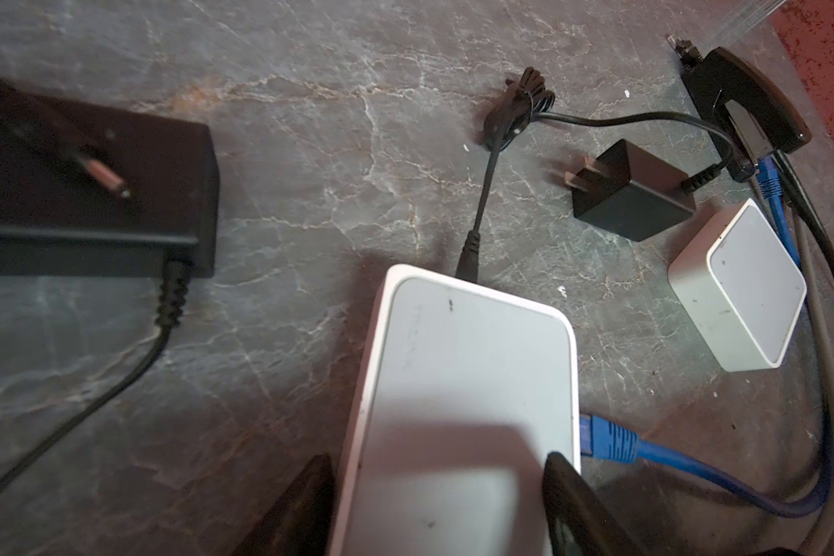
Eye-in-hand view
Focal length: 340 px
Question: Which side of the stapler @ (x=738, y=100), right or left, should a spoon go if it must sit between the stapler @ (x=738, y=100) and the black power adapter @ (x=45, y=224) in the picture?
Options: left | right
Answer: left

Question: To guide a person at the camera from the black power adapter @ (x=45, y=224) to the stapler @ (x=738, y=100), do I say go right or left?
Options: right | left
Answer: right

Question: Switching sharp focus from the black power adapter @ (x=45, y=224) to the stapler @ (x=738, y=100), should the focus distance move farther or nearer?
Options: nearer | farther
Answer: farther

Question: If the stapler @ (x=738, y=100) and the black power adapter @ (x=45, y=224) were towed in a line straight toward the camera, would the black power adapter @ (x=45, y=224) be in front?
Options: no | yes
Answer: yes

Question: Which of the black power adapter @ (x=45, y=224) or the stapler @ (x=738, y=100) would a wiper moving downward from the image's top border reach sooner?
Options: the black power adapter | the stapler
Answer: the stapler

